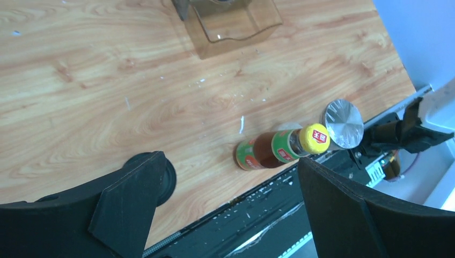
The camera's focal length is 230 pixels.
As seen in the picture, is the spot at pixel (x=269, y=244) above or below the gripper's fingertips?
The spot at pixel (x=269, y=244) appears below the gripper's fingertips in the picture.
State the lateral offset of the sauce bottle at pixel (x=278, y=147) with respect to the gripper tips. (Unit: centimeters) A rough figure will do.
Approximately 6cm right.
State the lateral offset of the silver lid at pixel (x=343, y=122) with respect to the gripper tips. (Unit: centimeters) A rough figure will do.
Approximately 15cm right.
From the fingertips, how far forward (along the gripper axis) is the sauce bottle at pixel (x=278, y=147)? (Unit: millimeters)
It's 86mm.
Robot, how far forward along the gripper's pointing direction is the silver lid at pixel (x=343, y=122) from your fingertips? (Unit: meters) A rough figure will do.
0.13m along the approach axis.
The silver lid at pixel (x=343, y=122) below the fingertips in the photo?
No.
